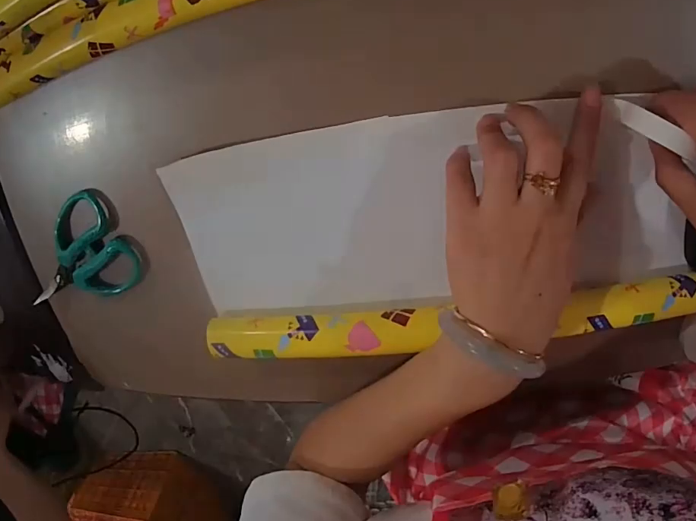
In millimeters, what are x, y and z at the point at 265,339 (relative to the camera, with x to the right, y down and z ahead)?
(-59, 56, 323)

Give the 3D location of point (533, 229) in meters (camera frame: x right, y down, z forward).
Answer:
(0.091, -0.014, 0.217)

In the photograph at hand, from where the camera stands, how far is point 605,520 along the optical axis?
21.0cm

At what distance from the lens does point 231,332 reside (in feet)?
1.08

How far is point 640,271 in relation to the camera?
27.2 cm

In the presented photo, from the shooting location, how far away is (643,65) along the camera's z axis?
0.21 metres

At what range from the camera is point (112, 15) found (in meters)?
0.22

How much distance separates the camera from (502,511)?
207mm

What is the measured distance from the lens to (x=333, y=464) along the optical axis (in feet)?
0.98

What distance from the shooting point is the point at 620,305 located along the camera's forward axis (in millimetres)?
266

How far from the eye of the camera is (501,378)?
23.3 centimetres

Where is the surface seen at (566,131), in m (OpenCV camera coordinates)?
(0.116, -0.068, 0.223)
